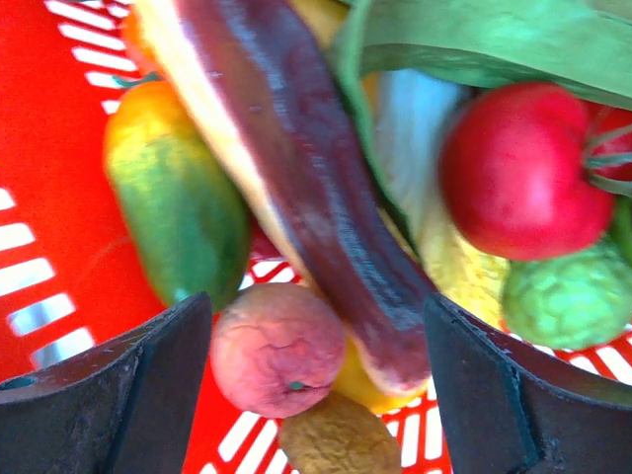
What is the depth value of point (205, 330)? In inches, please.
5.5 in.
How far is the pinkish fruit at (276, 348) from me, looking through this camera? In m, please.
0.189 m.
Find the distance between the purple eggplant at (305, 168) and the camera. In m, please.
0.156 m.
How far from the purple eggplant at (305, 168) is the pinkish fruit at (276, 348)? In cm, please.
8.2 cm.
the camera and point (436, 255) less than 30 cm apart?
Yep.
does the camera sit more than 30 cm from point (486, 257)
Nope.
